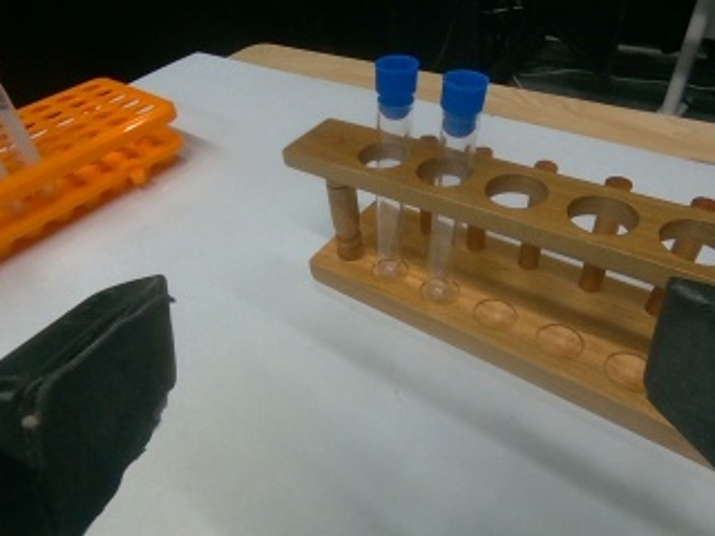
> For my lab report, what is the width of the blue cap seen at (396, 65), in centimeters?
1.5
